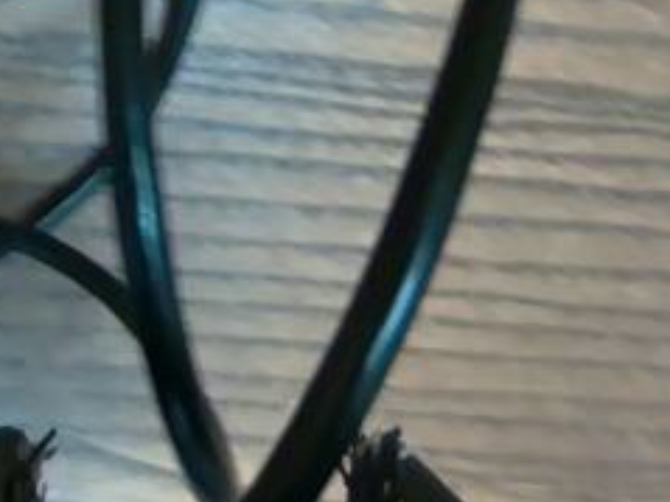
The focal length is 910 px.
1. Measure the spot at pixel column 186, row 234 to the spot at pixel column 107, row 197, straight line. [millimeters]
That's roughly 18 millimeters.
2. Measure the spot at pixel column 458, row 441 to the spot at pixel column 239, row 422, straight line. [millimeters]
That's roughly 55 millimeters.
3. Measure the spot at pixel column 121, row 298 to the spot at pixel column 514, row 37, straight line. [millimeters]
That's roughly 99 millimeters.
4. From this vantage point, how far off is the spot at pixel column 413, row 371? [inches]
Roughly 8.4 inches.
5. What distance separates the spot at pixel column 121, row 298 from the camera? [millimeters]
About 181 millimeters from the camera.
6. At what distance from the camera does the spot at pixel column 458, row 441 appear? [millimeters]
The spot at pixel column 458, row 441 sits about 224 millimeters away.
